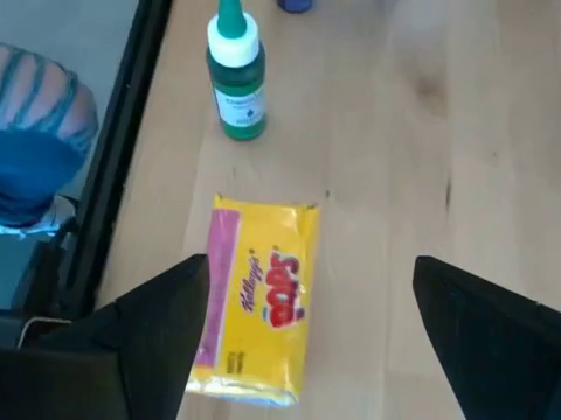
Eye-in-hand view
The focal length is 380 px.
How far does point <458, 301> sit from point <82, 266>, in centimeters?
I'd say 24.0 cm.
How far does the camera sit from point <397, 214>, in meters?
It's roughly 0.271 m from the lens.
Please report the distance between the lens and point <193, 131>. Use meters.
It's 0.289 m away.
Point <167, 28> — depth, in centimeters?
Roughly 31.9 cm from the viewpoint.
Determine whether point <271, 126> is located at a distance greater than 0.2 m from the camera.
yes
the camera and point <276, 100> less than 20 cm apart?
no
